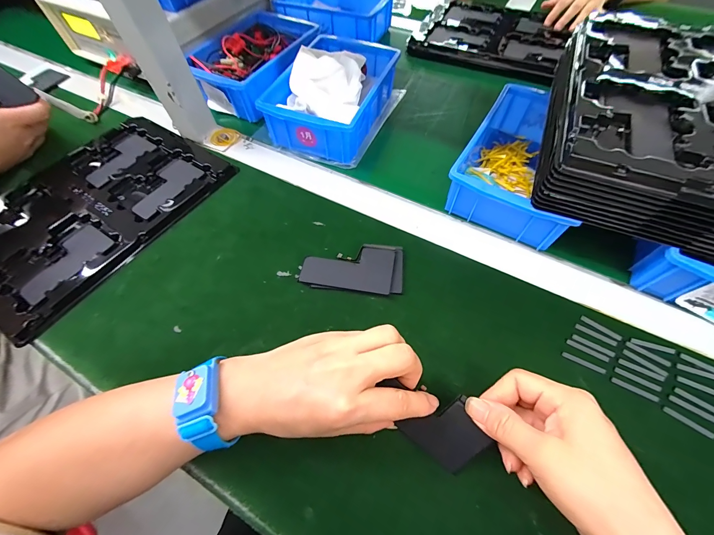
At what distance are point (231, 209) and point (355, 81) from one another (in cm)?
23.6

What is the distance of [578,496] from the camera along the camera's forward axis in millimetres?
165

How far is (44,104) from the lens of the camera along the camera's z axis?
1.259ft

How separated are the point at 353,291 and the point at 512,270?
17.1 centimetres

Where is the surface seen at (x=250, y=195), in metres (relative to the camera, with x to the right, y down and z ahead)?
(-0.137, -0.092, 0.393)

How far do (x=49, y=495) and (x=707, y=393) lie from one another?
50.6 cm

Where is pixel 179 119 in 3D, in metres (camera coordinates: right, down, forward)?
(-0.234, -0.196, 0.404)

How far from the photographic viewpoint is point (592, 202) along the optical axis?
0.272 m

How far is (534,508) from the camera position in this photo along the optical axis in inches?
8.84

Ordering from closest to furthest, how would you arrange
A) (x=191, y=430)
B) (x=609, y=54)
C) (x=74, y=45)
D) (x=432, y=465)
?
1. (x=191, y=430)
2. (x=432, y=465)
3. (x=609, y=54)
4. (x=74, y=45)

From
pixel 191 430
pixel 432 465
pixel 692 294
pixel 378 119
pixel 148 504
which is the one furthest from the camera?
pixel 148 504

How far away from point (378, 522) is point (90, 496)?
20.0 centimetres

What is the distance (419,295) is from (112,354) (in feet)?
1.000

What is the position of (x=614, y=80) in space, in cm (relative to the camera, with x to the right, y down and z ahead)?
(25.5, -18.5, 30.3)

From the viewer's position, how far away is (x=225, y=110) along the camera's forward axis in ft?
1.539

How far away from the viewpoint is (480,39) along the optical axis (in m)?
0.548

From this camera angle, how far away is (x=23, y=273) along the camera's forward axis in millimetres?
337

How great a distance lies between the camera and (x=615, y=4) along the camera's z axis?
23.06 inches

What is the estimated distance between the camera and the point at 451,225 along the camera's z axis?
36.4 centimetres

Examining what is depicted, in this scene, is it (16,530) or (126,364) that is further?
(126,364)

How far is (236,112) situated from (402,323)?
39.5cm

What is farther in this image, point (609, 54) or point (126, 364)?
point (609, 54)

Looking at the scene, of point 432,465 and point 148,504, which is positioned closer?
point 432,465
